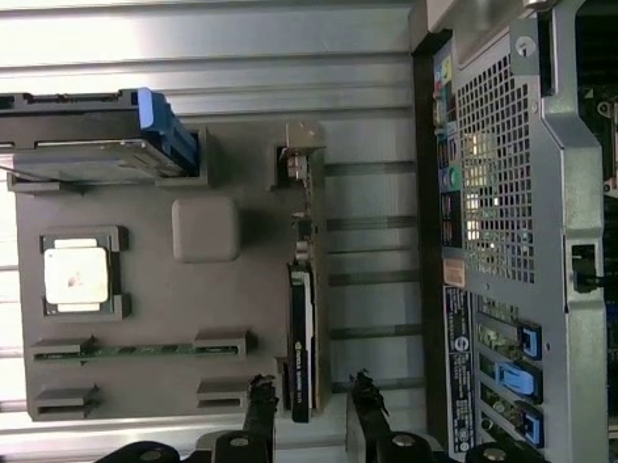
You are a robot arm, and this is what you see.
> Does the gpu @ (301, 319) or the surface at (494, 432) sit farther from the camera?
Probably the surface at (494, 432).
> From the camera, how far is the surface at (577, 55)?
The depth is 0.365 meters.
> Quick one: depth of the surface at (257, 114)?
0.372 meters.
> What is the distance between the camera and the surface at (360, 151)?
Depth: 0.377 meters.
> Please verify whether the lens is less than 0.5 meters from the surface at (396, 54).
Yes.
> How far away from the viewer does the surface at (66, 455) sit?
0.365 meters, roughly.
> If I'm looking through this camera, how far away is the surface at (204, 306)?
0.364 meters or so.
